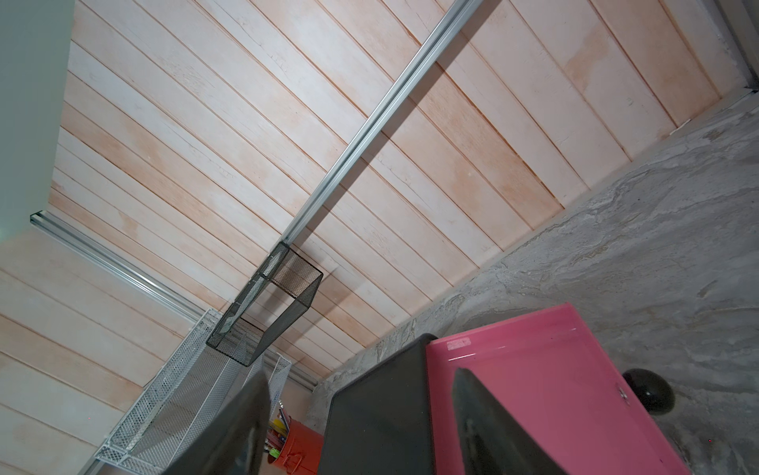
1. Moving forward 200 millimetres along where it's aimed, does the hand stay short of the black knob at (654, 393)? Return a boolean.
false
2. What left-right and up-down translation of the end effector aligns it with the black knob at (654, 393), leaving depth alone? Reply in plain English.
Move the gripper 226 millimetres right and 108 millimetres down.
